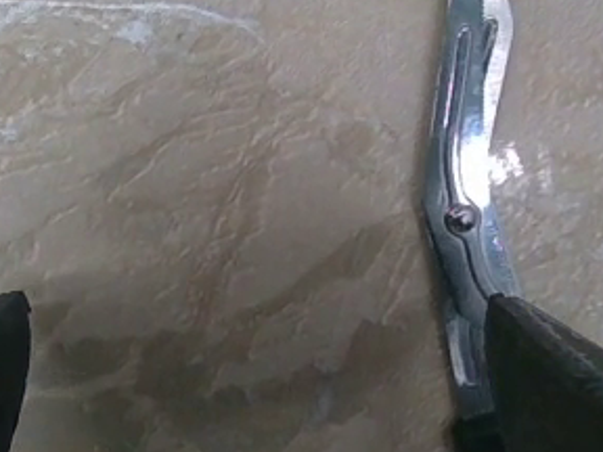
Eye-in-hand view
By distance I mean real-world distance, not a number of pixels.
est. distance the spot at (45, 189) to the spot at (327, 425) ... 7.5 cm.
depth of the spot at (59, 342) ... 16.1 cm.
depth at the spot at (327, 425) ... 17.3 cm.
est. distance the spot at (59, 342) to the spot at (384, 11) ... 9.0 cm.
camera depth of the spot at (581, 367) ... 10.7 cm.
